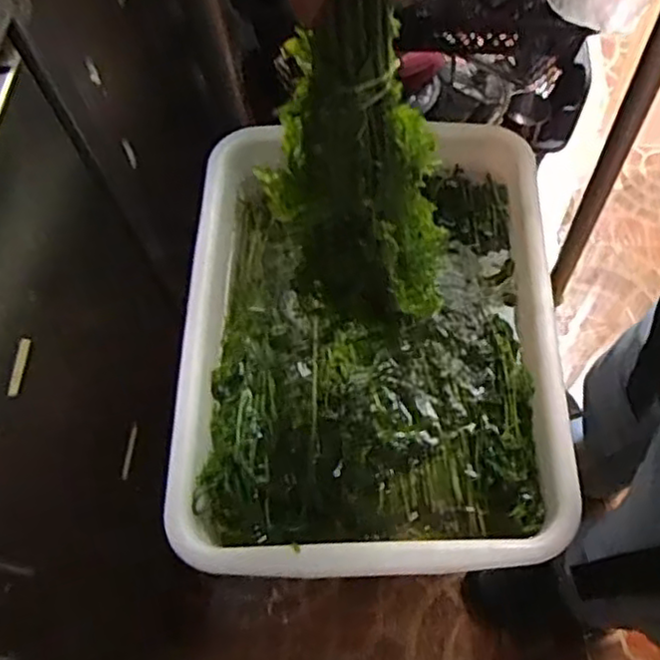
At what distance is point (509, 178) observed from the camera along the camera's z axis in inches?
30.81

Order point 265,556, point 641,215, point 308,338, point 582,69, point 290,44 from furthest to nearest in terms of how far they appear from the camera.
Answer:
point 641,215, point 582,69, point 308,338, point 265,556, point 290,44

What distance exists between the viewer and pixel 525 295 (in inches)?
27.59

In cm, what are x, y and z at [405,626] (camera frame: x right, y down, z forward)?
(11.8, 45.9, 103.1)

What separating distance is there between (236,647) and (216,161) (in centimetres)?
69.2

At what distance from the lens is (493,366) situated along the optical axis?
68.1 cm

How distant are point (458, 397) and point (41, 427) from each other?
0.440 meters

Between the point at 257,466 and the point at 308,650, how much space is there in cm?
51.6

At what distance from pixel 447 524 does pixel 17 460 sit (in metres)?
0.444

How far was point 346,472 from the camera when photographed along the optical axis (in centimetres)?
65.2

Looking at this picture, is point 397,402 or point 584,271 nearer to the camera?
point 397,402

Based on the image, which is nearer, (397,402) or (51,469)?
(397,402)

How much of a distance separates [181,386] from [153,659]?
1.703 ft

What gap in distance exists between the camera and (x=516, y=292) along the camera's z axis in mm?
708

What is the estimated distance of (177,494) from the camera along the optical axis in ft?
2.040

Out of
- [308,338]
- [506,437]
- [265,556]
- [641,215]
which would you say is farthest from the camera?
[641,215]

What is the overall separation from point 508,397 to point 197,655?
63.5cm

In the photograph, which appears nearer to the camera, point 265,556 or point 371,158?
point 371,158

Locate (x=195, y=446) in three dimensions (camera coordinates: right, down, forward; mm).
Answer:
(-124, 110, 654)

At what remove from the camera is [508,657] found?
100.3cm

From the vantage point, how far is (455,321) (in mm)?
711

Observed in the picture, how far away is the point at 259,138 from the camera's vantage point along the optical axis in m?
0.774

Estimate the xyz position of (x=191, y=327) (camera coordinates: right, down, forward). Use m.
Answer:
(-0.135, -0.002, 0.692)
